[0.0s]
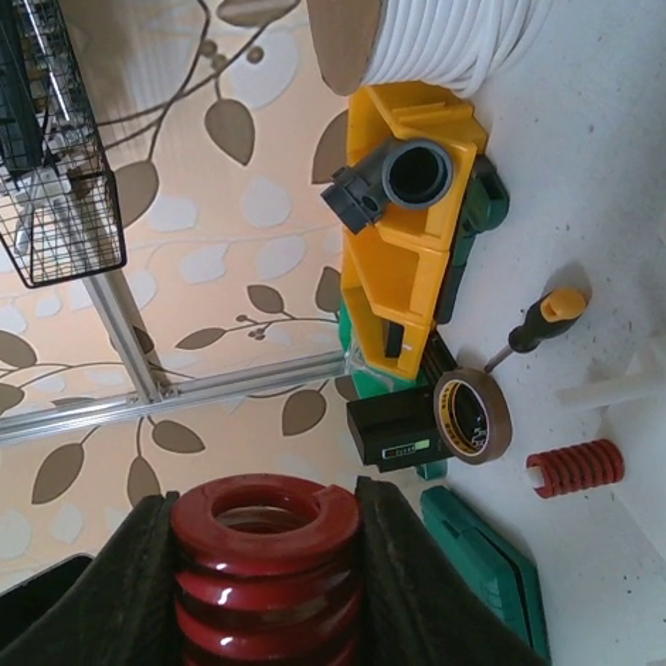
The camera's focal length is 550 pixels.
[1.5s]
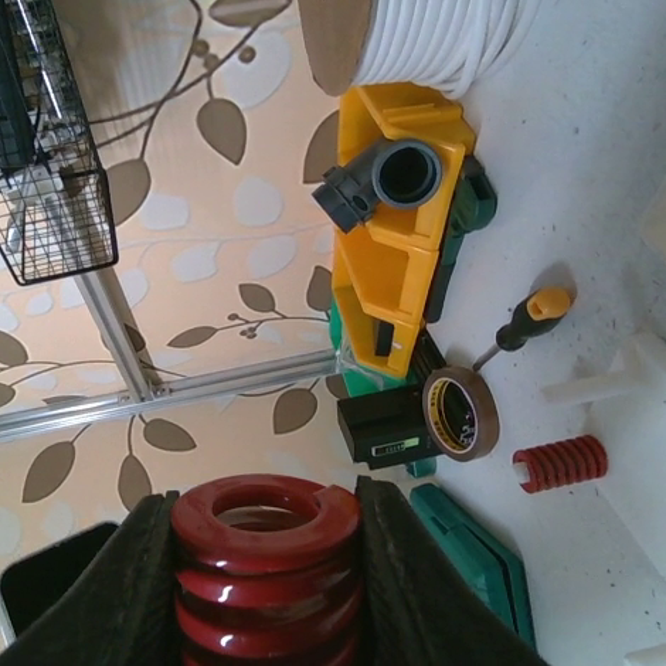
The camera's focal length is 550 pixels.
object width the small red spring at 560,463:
2.8 cm
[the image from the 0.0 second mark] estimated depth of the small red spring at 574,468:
35.3 cm
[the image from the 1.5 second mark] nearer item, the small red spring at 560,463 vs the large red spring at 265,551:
the large red spring
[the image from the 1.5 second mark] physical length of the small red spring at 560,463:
5.4 cm
